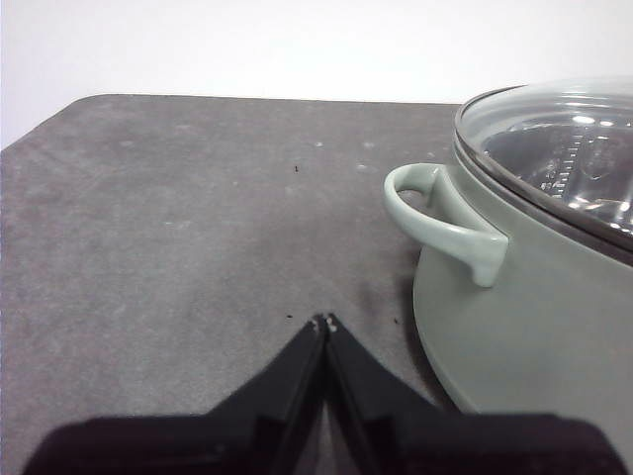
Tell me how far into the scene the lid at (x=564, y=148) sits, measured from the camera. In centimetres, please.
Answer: about 30.4cm
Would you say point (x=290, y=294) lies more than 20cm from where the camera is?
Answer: yes
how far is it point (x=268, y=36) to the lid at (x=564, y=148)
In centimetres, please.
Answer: about 51.8cm
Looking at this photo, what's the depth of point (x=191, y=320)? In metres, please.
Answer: about 0.304m
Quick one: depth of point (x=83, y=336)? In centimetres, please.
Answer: about 28.8cm
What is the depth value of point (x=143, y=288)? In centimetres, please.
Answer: about 32.9cm
